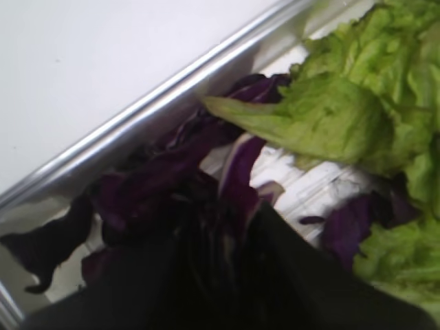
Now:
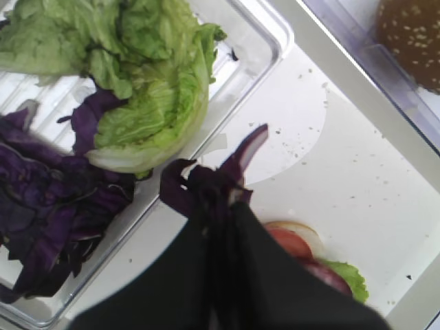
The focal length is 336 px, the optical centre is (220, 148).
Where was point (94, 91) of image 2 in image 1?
[362, 189]
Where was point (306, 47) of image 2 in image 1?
out of view
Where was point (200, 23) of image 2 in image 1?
out of view
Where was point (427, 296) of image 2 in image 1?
out of view
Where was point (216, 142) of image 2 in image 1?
out of view
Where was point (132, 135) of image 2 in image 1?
[422, 274]
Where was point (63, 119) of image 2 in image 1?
[311, 219]
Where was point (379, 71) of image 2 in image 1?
out of view
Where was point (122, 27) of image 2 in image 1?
out of view
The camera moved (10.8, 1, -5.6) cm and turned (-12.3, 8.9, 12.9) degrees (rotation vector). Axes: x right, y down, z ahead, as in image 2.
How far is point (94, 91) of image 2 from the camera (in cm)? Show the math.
Match in image 1: (362, 189)
Lens distortion: small
With the camera's turn undone = (362, 189) rotated by (12.3, -8.9, -12.9) degrees = (302, 91)
Parallax in x = 302 - 94 = 208 px
Pixels from centre = 302 - 220 = 82 px
Depth = (focal length * move right - pixels from centre * move ahead) / parallax = (336 * 10.8 - 82 * (-5.6)) / 208 = (3628.8 - (-459.2)) / 208 = 4088 / 208 = 19.7 cm
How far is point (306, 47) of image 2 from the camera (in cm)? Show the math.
Match in image 1: out of view, so can't triangulate
Estimated depth: about 22.1 cm
